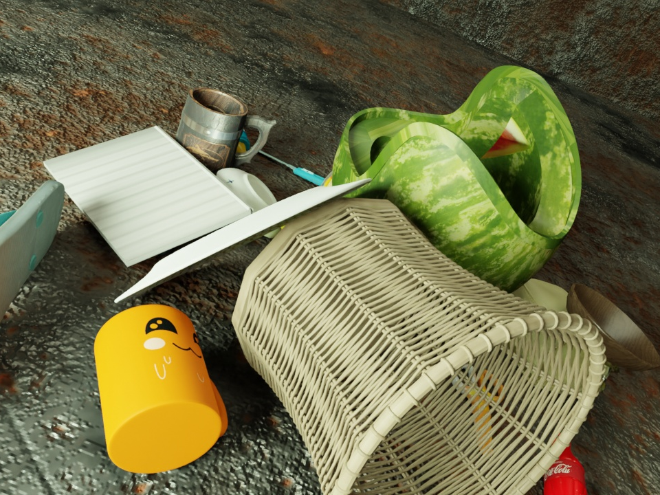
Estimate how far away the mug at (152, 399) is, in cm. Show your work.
Edge pixels: (160, 304), (160, 472)
Actual span ≈ 12.7 cm
Apparent span = 472 - 304 = 168 px
Focal length ≈ 630 px
Depth = focal length * actual span / apparent span = 630 * 12.7 / 168 = 47.6 cm
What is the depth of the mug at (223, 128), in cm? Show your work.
Edge pixels: (187, 97), (266, 143)
Actual span ≈ 11.5 cm
Apparent span = sqrt((266 - 187)^2 + (143 - 97)^2) = 91 px
Depth = focal length * actual span / apparent span = 630 * 11.5 / 91 = 79.6 cm
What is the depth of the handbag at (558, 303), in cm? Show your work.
Edge pixels: (528, 280), (608, 373)
Actual span ≈ 14.4 cm
Apparent span = sqrt((608 - 528)^2 + (373 - 280)^2) = 123 px
Depth = focal length * actual span / apparent span = 630 * 14.4 / 123 = 73.8 cm
